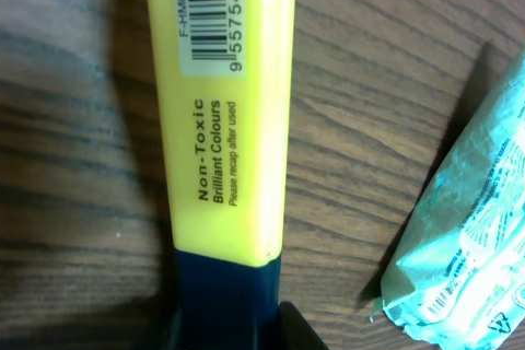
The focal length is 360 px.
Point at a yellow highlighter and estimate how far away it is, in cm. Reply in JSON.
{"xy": [221, 32], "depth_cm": 6.2}
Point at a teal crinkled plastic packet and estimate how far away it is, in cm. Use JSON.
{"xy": [493, 234], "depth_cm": 13.6}
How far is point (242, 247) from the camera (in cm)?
7.7
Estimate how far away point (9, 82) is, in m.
0.071
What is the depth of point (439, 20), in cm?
13.7
